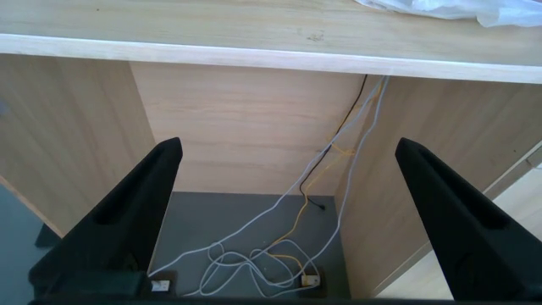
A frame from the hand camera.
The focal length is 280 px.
[request] Tell me how far into the scene the point at [134, 48] sits, measured from the camera.
[reply] approx. 29.2 centimeters
[request] Tell me how far into the scene the counter at [212, 24] sits, measured from the camera.
[reply] approx. 32.8 centimeters
[request] Tell me how far into the scene the point at [340, 52] sits, measured from the camera.
[reply] approx. 29.8 centimeters
